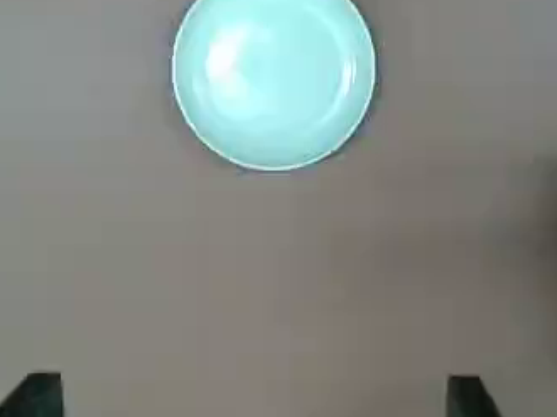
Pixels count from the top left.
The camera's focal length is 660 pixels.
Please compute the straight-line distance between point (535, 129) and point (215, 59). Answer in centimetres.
33.8 cm.
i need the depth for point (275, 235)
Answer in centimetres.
69.0 cm.
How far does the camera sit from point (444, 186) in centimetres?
68.1 cm.
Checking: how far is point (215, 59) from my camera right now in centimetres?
64.3 cm.
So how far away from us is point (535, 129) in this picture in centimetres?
67.1 cm.
